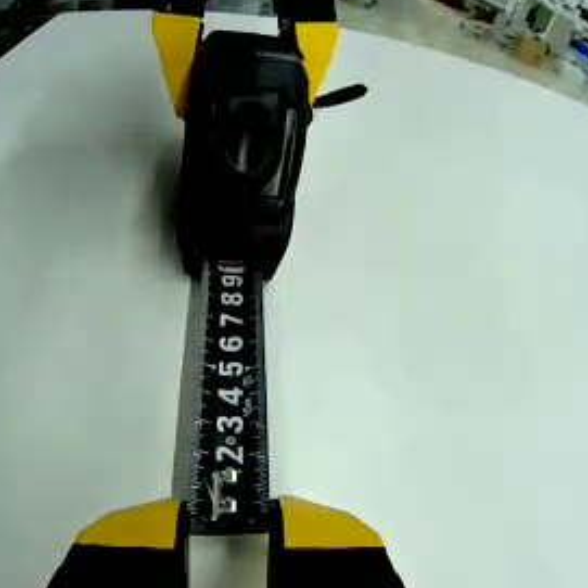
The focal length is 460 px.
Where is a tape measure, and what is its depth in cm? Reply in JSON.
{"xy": [228, 497], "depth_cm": 12.0}
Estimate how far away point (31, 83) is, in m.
0.317
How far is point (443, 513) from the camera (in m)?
0.130
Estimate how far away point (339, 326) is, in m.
0.181
